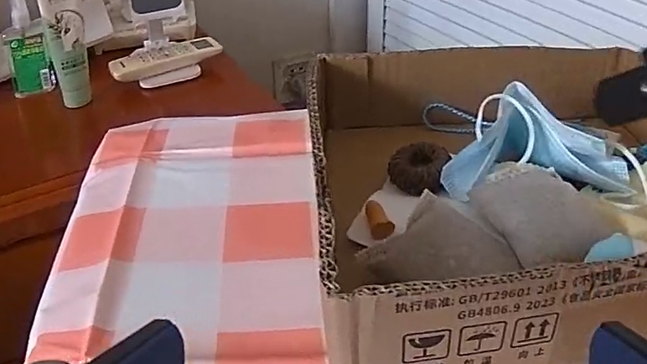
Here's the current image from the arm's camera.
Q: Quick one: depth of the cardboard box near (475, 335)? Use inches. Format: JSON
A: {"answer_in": 10.1}
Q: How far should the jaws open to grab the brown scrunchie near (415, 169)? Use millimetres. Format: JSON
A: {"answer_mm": 33}
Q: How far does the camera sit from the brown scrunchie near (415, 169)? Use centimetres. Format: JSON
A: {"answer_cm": 37.8}
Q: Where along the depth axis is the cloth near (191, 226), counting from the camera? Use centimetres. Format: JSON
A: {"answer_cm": 38.6}
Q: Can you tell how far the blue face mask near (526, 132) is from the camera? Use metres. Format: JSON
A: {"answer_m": 0.386}
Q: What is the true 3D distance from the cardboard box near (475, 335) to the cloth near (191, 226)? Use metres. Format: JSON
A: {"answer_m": 0.210}
